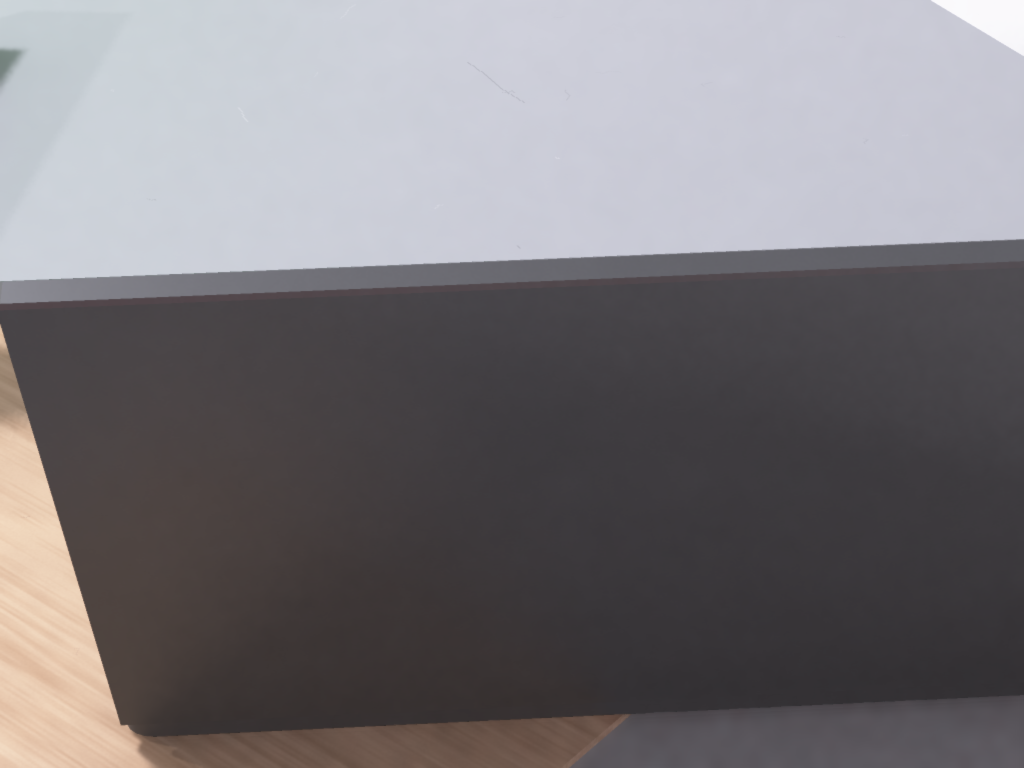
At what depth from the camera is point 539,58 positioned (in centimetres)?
101.0

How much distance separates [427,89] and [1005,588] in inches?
18.49

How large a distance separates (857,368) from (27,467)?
0.339 m

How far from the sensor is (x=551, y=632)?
59.3 cm

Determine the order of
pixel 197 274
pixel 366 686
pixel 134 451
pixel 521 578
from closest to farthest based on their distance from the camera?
pixel 197 274 < pixel 134 451 < pixel 521 578 < pixel 366 686

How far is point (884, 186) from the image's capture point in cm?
90.1

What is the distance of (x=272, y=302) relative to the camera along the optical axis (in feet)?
1.554

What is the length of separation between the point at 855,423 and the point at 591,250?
13.73 inches

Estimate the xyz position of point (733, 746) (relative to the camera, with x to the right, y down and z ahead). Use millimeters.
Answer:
(62, 102, 624)

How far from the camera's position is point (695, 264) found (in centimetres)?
47.7

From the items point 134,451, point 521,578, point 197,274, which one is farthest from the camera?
point 521,578

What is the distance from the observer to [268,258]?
86.1 cm

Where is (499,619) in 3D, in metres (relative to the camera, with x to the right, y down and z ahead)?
(-0.003, 0.062, 0.586)

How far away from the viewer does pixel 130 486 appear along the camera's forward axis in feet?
1.728

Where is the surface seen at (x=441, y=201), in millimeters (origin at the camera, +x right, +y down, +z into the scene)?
(-28, -74, 897)

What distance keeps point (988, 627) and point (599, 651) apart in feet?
0.348

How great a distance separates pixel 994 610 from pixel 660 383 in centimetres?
14.6

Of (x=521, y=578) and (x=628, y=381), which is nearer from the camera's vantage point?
(x=628, y=381)

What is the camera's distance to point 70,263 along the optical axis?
860 millimetres

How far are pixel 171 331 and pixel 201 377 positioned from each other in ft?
0.058

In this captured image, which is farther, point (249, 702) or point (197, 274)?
point (249, 702)

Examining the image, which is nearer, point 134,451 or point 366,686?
point 134,451

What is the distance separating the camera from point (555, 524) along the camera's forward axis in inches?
21.66
